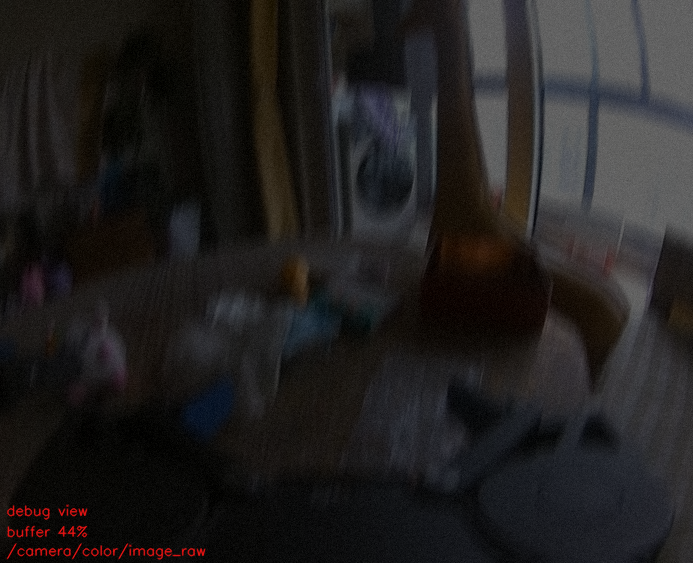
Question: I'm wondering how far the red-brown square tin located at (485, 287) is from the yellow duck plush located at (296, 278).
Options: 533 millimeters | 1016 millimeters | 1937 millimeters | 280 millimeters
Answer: 280 millimeters

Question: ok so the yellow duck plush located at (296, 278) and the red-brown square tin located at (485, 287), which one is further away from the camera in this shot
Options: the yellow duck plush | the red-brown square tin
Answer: the yellow duck plush

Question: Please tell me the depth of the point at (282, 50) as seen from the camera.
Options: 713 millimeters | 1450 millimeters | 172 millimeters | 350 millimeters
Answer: 1450 millimeters

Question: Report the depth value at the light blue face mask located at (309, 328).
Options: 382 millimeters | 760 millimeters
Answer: 382 millimeters

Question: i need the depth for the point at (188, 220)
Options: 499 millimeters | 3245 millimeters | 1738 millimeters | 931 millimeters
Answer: 1738 millimeters

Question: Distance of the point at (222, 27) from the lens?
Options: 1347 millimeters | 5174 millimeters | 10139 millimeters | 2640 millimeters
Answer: 1347 millimeters

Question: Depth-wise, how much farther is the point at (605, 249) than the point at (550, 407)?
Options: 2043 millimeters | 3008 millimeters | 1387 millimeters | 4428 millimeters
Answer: 1387 millimeters

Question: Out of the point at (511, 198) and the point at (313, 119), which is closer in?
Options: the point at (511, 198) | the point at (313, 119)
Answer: the point at (511, 198)

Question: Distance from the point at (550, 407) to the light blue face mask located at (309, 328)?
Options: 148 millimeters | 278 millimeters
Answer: 278 millimeters

